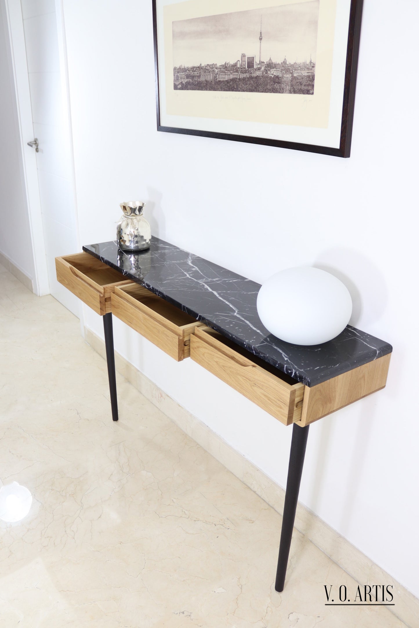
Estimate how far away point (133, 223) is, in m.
1.98
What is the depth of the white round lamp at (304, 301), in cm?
125.0
